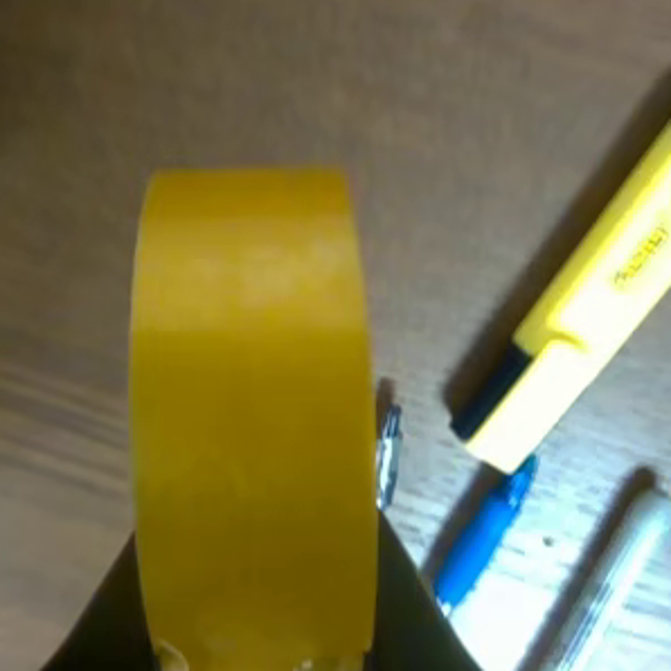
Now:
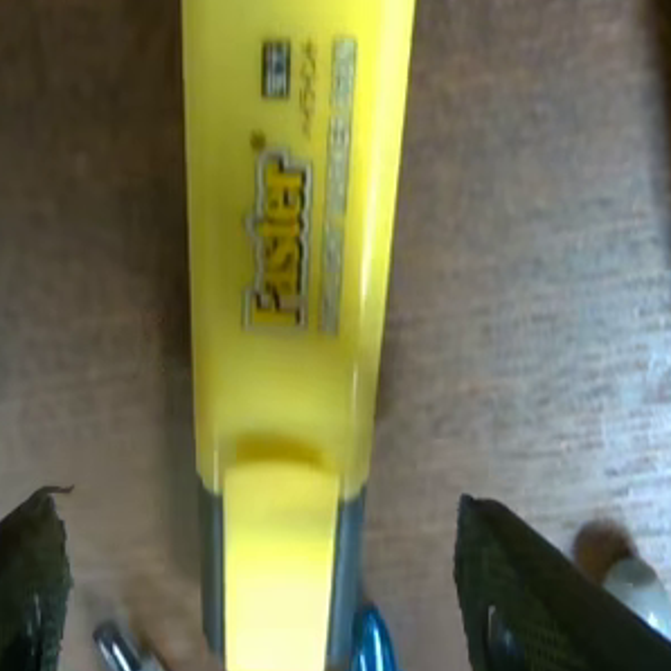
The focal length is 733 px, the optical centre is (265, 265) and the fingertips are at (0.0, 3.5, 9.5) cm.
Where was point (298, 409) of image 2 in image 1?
[596, 330]
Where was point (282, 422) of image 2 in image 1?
[585, 331]
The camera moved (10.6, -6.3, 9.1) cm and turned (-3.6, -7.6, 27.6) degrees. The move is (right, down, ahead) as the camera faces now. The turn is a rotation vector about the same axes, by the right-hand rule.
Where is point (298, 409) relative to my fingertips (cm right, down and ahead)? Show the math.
In image 1: (596, 330)
Lens distortion: small
Corrected for the turn = (596, 330) rotated by (3.6, 7.6, -27.6) degrees = (699, 91)
Parallax in x = 699 − 298 = 401 px
Pixels from centre = 699 − 265 = 434 px
Depth = (focal length × move right − pixels from centre × move ahead) ÷ parallax = (733 × 10.6 − 434 × 9.1) ÷ 401 = (7769.8 − 3949.4) ÷ 401 = 3820.4 ÷ 401 = 9.5 cm
Right of the camera = (x − centre x) × depth ÷ focal length = (298 − 265) × 9.5 ÷ 733 = 0.4 cm
Down from the camera = (y − centre y) × depth ÷ focal length = (409 − 265) × 9.5 ÷ 733 = 1.9 cm
Offset = (right, down, depth) − fingertips = (0.4, 1.9, 9.5) − (0.0, 3.5, 9.5) = (0.4, -1.6, 0.0) cm
Would closing now pinch that exact spot? maybe
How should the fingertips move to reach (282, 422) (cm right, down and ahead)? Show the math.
In image 1: (585, 331)
Lens distortion: small
Corrected for the turn = (585, 331) rotated by (3.6, 7.6, -27.6) degrees = (689, 98)
Parallax in x = 689 − 282 = 407 px
Pixels from centre = 689 − 265 = 424 px
Depth = (focal length × move right − pixels from centre × move ahead) ÷ parallax = (733 × 10.6 − 424 × 9.1) ÷ 407 = (7769.8 − 3858.4) ÷ 407 = 3911.4 ÷ 407 = 9.6 cm
Right of the camera = (x − centre x) × depth ÷ focal length = (282 − 265) × 9.6 ÷ 733 = 0.2 cm
Down from the camera = (y − centre y) × depth ÷ focal length = (422 − 265) × 9.6 ÷ 733 = 2.1 cm
Offset = (right, down, depth) − fingertips = (0.2, 2.1, 9.6) − (0.0, 3.5, 9.5) = (0.2, -1.4, 0.1) cm
Would closing now pinch that exact spot? maybe
